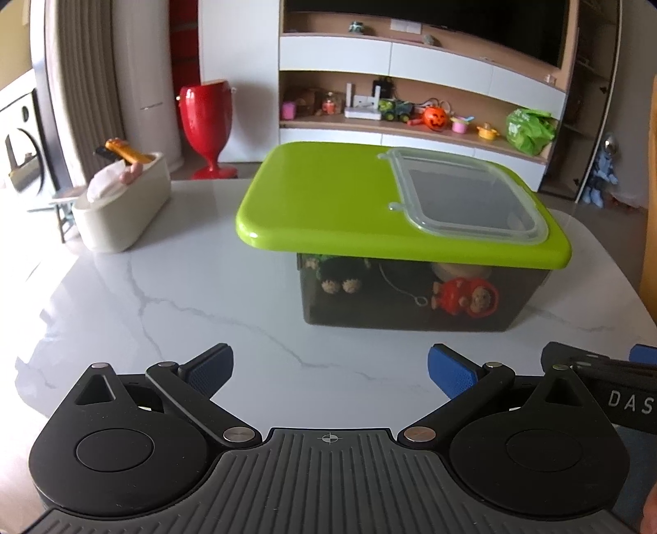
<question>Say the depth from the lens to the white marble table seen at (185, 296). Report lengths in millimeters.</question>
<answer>That's 384 millimeters.</answer>
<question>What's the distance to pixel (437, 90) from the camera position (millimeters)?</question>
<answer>About 1560 millimeters from the camera.</answer>
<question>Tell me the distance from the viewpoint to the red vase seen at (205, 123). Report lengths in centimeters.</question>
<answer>119.5 centimeters.</answer>
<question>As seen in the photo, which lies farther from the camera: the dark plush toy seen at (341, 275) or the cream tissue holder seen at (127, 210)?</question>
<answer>I'd go with the cream tissue holder.</answer>
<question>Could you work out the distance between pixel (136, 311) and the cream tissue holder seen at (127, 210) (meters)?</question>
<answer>I'd say 0.185 meters.</answer>
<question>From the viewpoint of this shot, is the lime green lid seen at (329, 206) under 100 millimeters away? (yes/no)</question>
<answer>no</answer>
